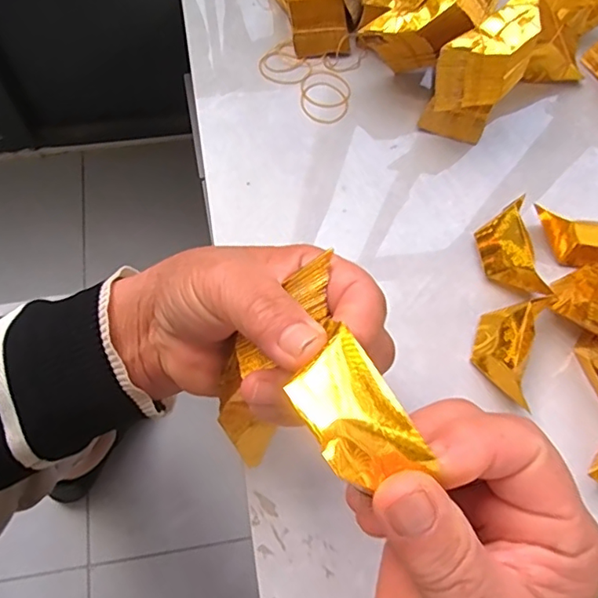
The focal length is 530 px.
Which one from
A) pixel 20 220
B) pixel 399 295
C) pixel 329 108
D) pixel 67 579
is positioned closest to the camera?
pixel 399 295

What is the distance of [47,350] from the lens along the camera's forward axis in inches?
10.20

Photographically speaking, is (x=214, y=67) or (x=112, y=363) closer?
(x=112, y=363)

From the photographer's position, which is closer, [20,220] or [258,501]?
[258,501]

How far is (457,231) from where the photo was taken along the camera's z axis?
1.244ft

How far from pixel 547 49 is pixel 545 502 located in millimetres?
348

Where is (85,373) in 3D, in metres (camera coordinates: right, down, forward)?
(-0.106, 0.036, 0.263)

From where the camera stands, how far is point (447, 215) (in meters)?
0.38

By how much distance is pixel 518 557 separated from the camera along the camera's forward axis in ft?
0.62

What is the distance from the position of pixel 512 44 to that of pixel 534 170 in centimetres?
9.9

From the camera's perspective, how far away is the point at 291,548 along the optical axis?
0.993 feet

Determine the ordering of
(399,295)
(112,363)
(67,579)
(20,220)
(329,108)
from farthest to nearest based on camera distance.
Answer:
(20,220) > (67,579) > (329,108) > (399,295) > (112,363)

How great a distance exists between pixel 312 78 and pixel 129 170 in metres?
0.69

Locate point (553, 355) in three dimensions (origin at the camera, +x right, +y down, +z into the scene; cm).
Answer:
(15.7, 3.3, 35.9)

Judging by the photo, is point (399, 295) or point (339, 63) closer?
point (399, 295)

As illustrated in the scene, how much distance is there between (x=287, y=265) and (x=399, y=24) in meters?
0.24

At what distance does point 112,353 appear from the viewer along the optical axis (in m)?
0.26

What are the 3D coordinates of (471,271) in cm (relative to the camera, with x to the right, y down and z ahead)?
(11.3, -2.1, 37.0)

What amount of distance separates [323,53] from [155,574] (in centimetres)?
70.1

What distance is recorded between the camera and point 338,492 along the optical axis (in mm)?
308

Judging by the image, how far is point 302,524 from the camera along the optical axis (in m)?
0.31

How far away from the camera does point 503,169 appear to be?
1.316 feet

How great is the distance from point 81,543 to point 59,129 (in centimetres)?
70.3
